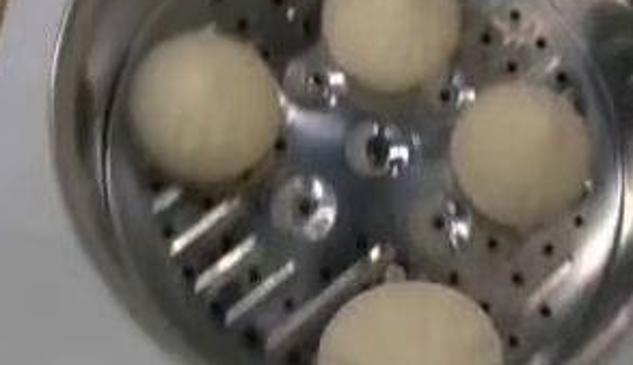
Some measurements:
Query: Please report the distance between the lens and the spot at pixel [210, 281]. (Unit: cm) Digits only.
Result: 37
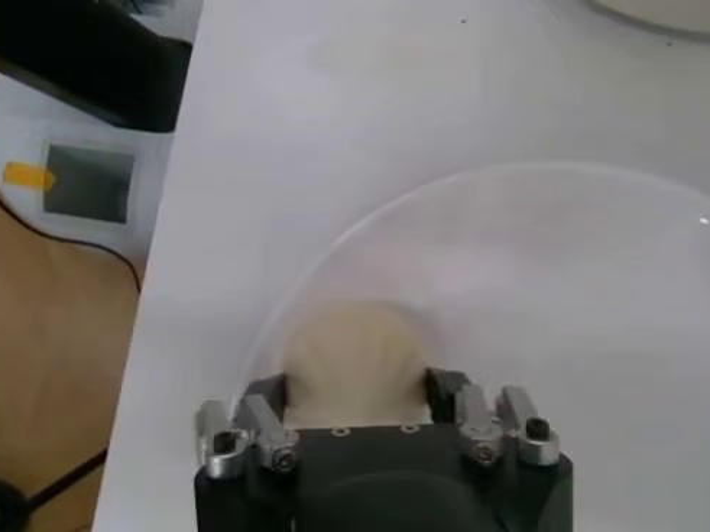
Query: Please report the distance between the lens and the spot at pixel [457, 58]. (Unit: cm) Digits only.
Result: 27
